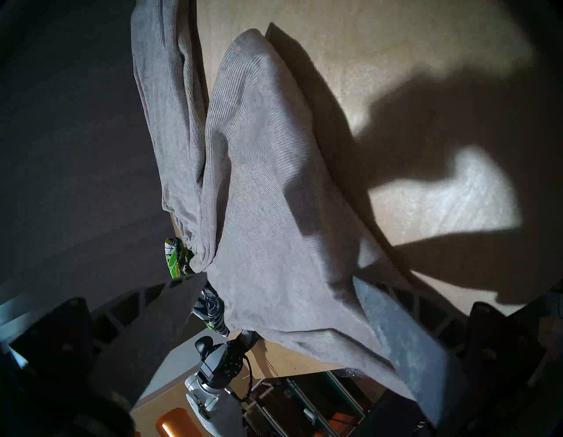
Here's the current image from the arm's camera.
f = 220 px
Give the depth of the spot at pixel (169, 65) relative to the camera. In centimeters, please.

approx. 18.7 cm

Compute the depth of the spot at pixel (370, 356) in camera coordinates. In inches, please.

approx. 5.7 in

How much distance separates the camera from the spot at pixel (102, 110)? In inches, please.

approx. 29.9 in

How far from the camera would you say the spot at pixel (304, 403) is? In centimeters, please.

approx. 156.1 cm

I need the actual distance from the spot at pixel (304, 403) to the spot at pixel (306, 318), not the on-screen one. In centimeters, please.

approx. 198.4 cm

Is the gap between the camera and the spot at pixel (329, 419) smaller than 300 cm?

yes

